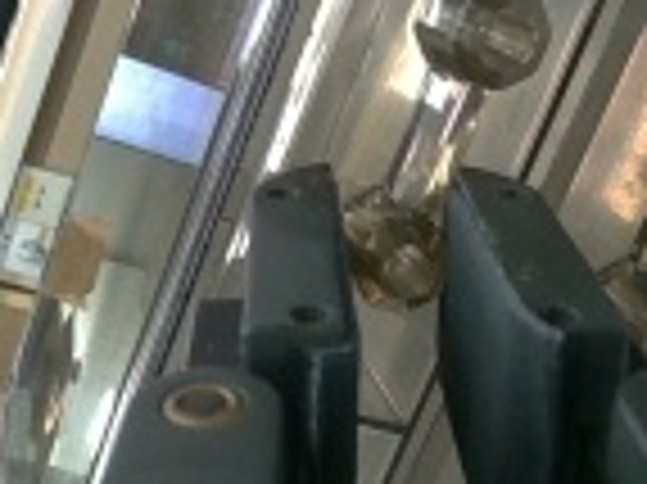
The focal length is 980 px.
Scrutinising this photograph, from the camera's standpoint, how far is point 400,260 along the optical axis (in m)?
0.10

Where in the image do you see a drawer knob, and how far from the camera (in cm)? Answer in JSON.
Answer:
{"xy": [400, 246], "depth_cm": 9.9}

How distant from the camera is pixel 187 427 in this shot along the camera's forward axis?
0.224ft

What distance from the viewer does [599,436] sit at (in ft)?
0.24

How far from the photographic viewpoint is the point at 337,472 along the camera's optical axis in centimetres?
7.8

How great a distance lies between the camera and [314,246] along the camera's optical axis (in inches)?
3.54

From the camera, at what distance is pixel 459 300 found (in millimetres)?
93

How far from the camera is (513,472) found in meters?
0.08

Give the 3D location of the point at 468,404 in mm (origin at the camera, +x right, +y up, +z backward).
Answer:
(13, -15, -90)

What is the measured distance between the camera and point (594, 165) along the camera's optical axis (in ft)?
0.32

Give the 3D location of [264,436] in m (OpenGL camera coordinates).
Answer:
(-0.004, -0.013, -0.068)
